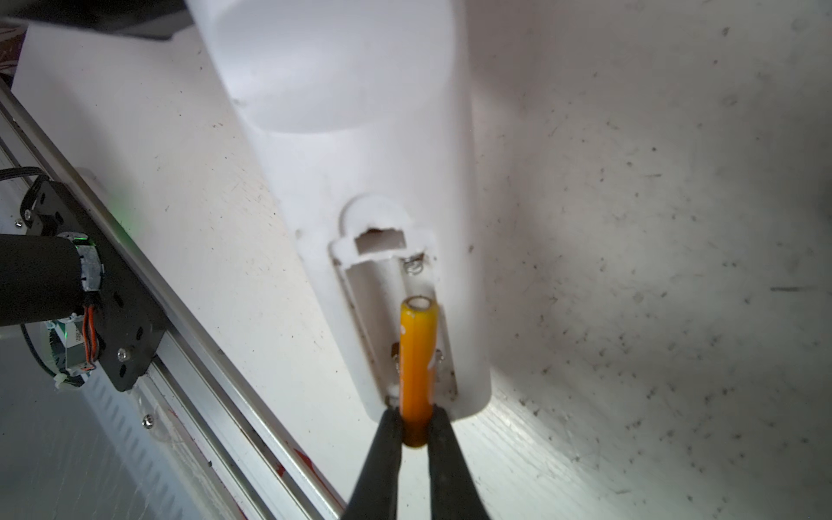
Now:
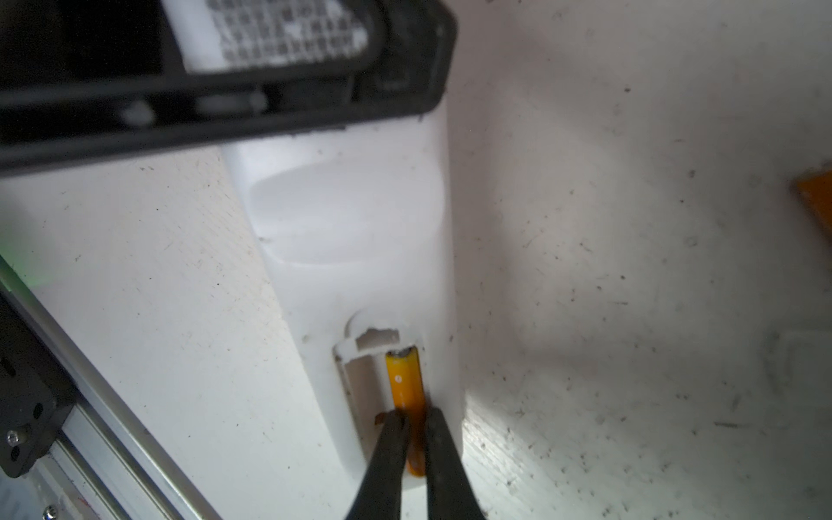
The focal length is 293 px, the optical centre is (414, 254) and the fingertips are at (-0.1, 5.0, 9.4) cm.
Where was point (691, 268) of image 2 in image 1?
[731, 129]
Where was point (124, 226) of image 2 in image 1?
[200, 177]
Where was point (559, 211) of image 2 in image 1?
[583, 95]
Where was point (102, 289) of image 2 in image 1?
[185, 232]
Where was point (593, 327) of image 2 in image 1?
[625, 204]
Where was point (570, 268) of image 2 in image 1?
[598, 148]
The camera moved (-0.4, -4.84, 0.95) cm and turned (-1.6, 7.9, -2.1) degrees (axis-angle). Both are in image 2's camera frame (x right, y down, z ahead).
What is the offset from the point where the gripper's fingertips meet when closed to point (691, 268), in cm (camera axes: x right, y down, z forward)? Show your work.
Same point in image 1: (731, 129)
Lens distortion: small
Without the rotation = (731, 129) rotated by (1.6, -7.9, 2.1) degrees = (661, 145)
Parallax in y = 145 - 268 = -123 px
Pixels from centre = 145 - 254 = -109 px
Depth = (focal length · move down - pixels from centre · move ahead) / parallax = (293 · (-4.84) - (-109) · 0.95) / (-123) = (-1418.12 - (-103.55)) / (-123) = -1314.57 / (-123) = 10.7 cm
Right of the camera = (x - centre x) · depth / focal length = (691 - 414) · 10.7 / 293 = 10.1 cm
Down from the camera = (y - centre y) · depth / focal length = (268 - 254) · 10.7 / 293 = 0.5 cm
Offset = (right, down, depth) - fingertips = (10.1, 0.5, 10.7) - (-0.1, 5.0, 9.4) = (10.2, -4.5, 1.3) cm
If I closed now, would that point be between the fingertips? no
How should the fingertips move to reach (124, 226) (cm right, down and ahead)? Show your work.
Same point in image 1: (200, 177)
Lens distortion: small
Without the rotation = (200, 177) rotated by (1.6, -7.9, 2.1) degrees = (132, 148)
Parallax in y = 148 - 226 = -78 px
Pixels from centre = 148 - 254 = -106 px
Depth = (focal length · move down - pixels from centre · move ahead) / parallax = (293 · (-4.84) - (-106) · 0.95) / (-78) = (-1418.12 - (-100.7)) / (-78) = -1317.42 / (-78) = 16.9 cm
Right of the camera ≈ -16.9 cm
Down from the camera ≈ -1.5 cm
Offset = (right, down, depth) - fingertips = (-16.9, -1.5, 16.9) - (-0.1, 5.0, 9.4) = (-16.8, -6.5, 7.5) cm
If I closed now, would that point be between the fingertips? no
